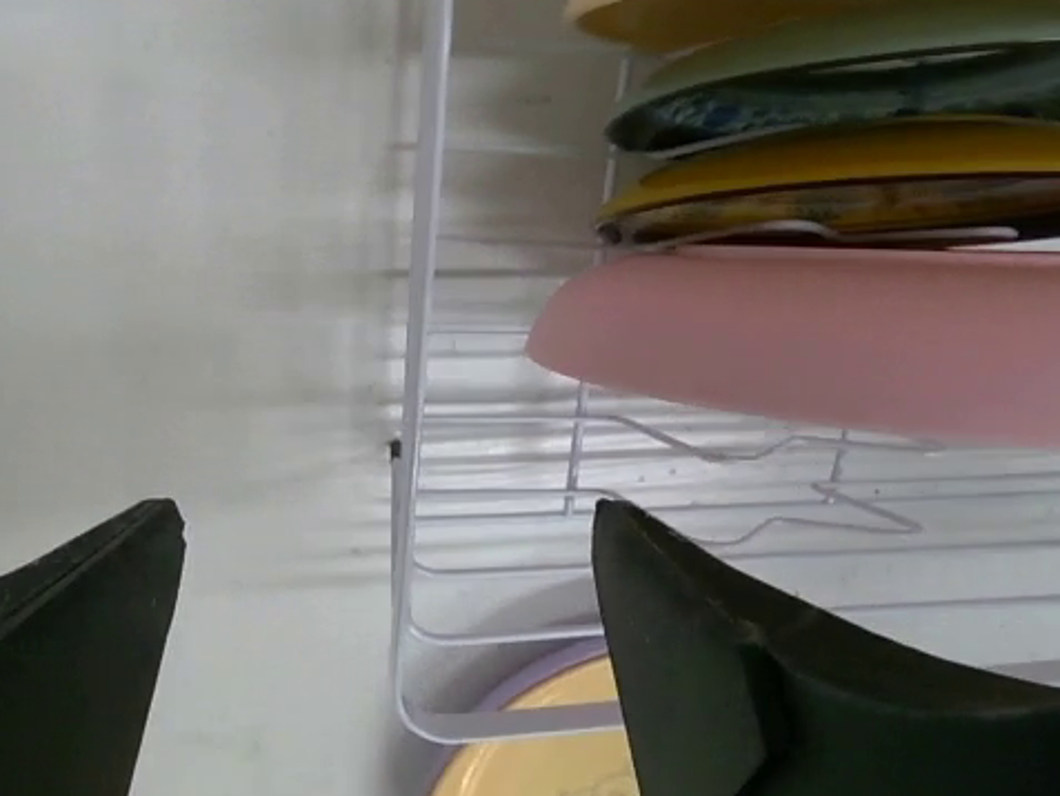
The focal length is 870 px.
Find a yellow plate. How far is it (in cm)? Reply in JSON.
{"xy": [905, 172], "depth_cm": 19.1}
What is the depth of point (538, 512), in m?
0.353
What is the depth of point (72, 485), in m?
0.315
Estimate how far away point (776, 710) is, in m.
0.076
